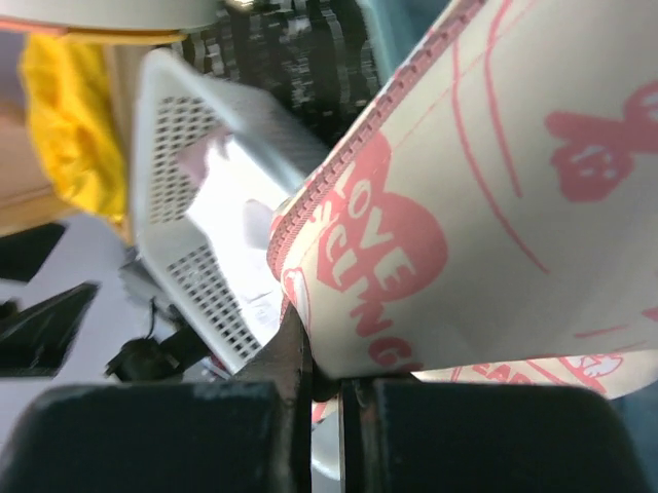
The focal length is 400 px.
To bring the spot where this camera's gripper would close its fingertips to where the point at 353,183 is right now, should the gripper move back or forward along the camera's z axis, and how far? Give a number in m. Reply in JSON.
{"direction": "back", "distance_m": 0.061}

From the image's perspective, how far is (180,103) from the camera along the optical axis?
1.163 ft

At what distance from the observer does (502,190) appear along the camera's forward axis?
0.064 meters

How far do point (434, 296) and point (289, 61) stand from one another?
341 mm

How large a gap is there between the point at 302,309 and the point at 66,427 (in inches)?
2.54

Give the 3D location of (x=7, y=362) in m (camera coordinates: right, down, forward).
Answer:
(-0.253, 0.086, 0.309)

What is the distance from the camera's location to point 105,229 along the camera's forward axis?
836 mm

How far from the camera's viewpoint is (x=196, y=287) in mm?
459

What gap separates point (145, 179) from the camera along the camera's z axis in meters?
0.399

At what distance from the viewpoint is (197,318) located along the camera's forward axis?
443mm

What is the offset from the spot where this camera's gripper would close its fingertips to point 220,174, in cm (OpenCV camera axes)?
(-9.4, -8.5, 19.4)

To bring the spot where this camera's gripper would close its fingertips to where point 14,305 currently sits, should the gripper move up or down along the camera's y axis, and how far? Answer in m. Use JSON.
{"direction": "down", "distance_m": 0.032}

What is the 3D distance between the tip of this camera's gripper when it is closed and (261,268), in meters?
0.265

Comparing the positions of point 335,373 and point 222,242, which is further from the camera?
point 222,242

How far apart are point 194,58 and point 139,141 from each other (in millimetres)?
133

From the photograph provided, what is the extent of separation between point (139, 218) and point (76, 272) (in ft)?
1.630

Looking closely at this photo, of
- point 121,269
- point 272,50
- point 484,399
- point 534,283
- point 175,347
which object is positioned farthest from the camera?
point 121,269

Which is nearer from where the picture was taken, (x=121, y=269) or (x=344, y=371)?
(x=344, y=371)

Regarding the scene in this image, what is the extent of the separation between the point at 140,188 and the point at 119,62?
17.1 cm

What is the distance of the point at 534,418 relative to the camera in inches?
1.23

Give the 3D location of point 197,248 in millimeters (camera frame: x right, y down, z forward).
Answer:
(-162, -3, 483)

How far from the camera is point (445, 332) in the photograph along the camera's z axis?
0.073m

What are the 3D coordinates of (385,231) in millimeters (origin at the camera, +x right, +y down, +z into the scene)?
(10, -4, 76)

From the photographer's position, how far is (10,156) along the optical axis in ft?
1.894

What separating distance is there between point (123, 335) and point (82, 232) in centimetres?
26.4

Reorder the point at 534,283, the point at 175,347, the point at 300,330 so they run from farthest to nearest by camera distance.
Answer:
1. the point at 175,347
2. the point at 300,330
3. the point at 534,283

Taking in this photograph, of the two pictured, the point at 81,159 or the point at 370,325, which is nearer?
the point at 370,325
